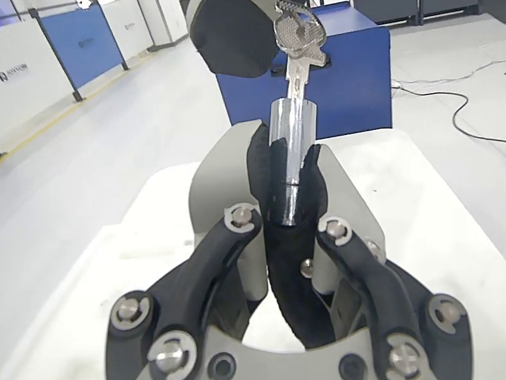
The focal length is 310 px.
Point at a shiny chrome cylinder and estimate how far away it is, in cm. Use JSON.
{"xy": [292, 135], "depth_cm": 11.6}
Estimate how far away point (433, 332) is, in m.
0.068
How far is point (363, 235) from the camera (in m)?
0.089
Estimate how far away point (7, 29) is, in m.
3.219
